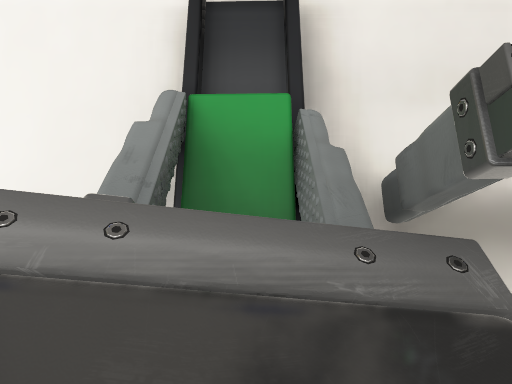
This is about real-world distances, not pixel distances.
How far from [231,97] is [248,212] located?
0.051 meters

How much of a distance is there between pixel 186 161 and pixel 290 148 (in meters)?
0.042

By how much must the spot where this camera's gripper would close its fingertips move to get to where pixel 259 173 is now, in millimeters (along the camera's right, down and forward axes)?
(8, 24, -19)

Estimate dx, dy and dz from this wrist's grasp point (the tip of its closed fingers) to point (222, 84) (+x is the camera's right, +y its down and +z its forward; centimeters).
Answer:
(-1.2, -2.9, 4.2)

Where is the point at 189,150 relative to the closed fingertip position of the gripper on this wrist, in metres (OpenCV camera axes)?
(-0.020, 0.015, -0.016)

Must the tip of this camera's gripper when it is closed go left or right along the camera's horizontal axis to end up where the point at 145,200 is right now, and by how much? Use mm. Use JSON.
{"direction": "left", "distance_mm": 23}

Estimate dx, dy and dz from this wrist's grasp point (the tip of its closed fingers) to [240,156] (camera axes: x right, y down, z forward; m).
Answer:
(0.001, 0.018, -0.017)

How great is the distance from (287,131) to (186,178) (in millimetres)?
45

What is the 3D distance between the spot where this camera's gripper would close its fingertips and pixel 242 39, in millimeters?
78

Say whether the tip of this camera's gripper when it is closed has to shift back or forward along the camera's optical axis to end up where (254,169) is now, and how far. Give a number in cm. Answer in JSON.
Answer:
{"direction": "back", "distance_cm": 1.9}

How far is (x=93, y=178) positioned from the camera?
199 mm

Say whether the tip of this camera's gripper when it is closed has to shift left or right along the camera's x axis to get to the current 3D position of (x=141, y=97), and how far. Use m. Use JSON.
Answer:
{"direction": "left", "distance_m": 0.061}

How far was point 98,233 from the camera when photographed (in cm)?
6.9

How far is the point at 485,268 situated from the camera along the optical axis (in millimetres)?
78

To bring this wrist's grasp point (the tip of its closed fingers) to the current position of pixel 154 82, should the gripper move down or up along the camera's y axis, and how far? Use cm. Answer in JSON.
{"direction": "up", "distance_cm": 3.4}

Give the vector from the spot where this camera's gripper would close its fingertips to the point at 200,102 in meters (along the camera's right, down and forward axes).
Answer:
(-0.016, -0.006, -0.009)

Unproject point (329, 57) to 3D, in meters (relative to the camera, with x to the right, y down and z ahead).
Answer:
(0.045, -0.082, 0.222)

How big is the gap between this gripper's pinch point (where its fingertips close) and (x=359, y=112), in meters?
0.084

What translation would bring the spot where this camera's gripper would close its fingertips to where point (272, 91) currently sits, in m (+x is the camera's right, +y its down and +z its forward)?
(0.016, -0.024, 0.040)

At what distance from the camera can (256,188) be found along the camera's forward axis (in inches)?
5.48
